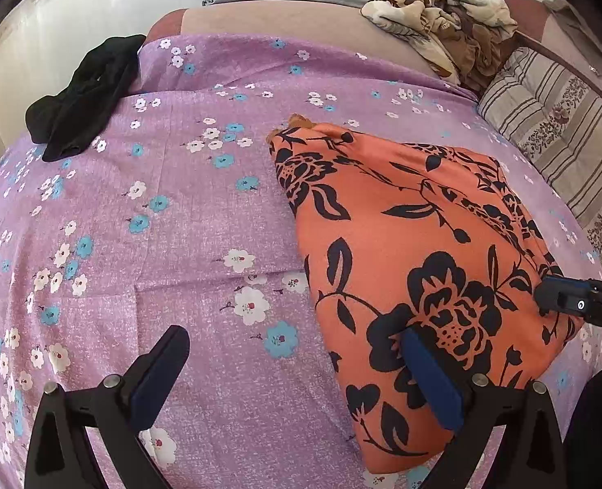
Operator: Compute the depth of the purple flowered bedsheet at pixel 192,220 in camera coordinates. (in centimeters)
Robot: 19.8
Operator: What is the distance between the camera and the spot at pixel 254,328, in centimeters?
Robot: 15.0
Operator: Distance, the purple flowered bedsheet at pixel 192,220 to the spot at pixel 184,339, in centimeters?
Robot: 12.4
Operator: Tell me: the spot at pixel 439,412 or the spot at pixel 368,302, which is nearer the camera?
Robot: spot at pixel 439,412
